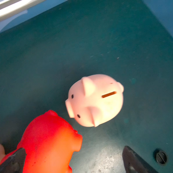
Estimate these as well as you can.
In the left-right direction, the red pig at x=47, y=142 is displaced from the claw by 38 millimetres to the left.
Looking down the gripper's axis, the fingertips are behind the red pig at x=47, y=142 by 31 millimetres.
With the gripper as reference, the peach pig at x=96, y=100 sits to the right.
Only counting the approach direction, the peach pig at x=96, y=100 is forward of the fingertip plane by 78 millimetres.
